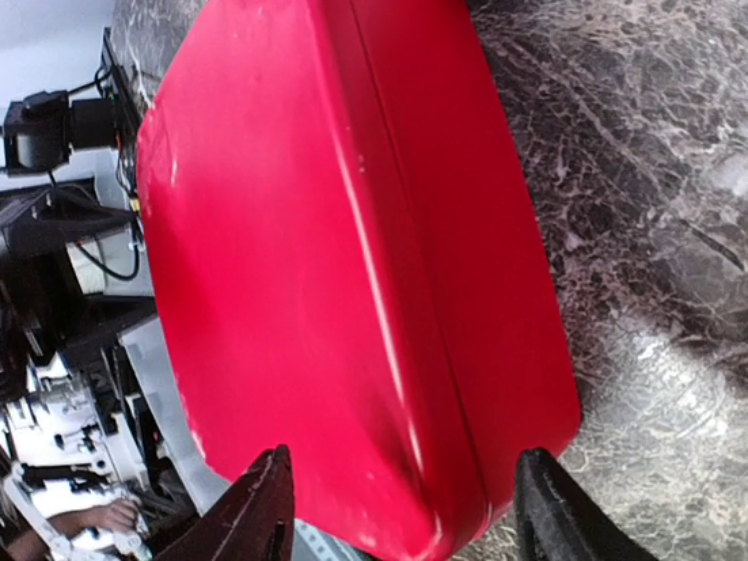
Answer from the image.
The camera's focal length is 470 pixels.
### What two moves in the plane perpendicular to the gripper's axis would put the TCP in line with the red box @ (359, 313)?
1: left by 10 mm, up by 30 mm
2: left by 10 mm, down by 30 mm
1

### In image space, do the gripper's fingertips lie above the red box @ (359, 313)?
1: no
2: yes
1

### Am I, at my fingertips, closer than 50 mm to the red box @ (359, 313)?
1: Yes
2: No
1

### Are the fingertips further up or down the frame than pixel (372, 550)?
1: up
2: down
1

